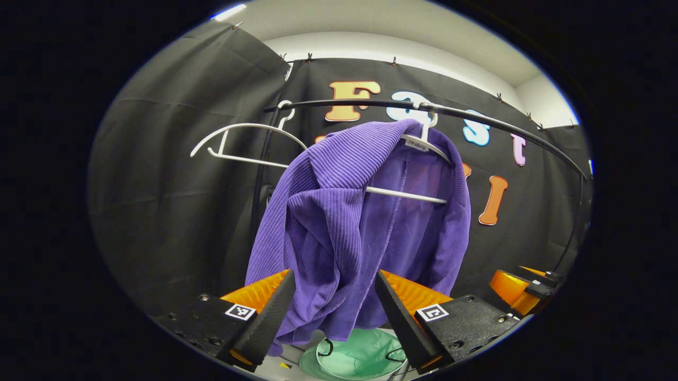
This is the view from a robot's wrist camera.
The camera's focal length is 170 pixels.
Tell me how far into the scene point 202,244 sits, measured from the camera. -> Its depth is about 20.1 inches.
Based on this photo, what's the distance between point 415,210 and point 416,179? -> I get 2.5 inches.
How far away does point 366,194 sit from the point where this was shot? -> Around 9.2 inches.
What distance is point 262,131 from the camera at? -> About 29.1 inches.
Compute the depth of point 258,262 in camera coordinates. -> Close to 6.4 inches.
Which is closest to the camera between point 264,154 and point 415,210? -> The nearer one is point 415,210.
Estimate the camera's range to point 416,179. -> That's 10.4 inches.
